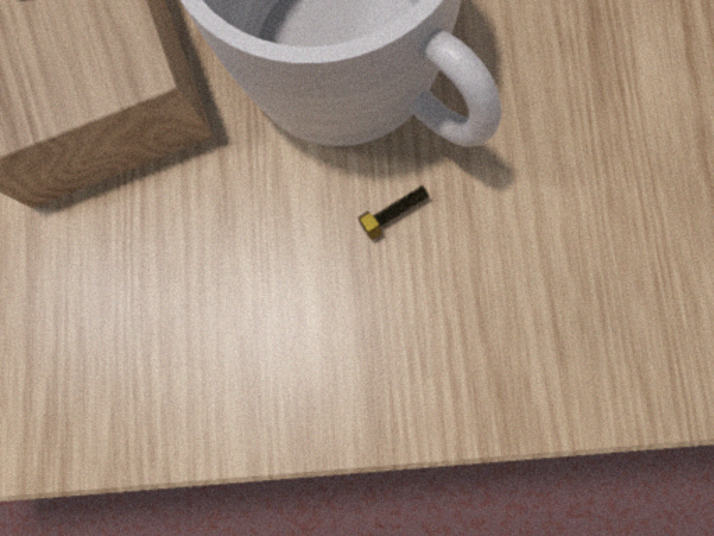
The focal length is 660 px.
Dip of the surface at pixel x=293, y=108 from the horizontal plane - 85°
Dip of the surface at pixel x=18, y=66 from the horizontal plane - 0°
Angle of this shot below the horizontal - 78°
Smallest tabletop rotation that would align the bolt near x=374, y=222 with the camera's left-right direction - 32°
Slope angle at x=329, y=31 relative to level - 0°
